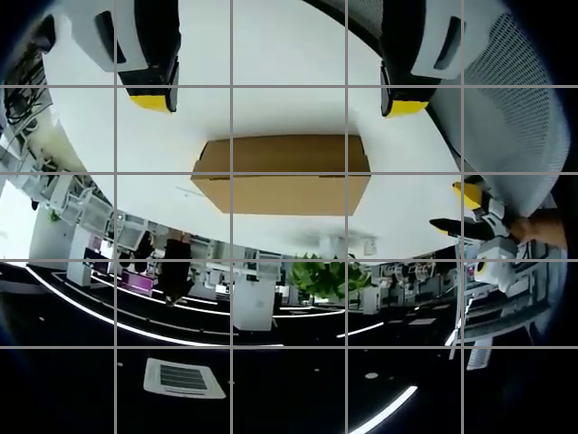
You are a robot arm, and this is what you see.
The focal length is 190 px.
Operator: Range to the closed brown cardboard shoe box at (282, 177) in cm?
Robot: 28.4
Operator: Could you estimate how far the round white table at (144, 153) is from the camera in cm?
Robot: 38.2
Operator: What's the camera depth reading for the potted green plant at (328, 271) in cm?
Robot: 75.5
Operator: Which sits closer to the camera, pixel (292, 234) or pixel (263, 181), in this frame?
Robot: pixel (263, 181)
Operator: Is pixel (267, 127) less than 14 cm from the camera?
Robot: Nope.
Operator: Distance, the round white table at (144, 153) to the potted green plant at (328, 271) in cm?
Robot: 78.4
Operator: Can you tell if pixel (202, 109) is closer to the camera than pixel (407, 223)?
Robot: Yep.
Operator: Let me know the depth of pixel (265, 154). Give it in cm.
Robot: 30.8
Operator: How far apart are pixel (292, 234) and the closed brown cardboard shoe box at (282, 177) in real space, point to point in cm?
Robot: 62.4
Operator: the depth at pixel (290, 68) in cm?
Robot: 20.6
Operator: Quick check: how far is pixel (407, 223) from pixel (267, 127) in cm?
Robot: 69.7
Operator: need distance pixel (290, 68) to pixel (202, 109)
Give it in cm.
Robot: 16.1
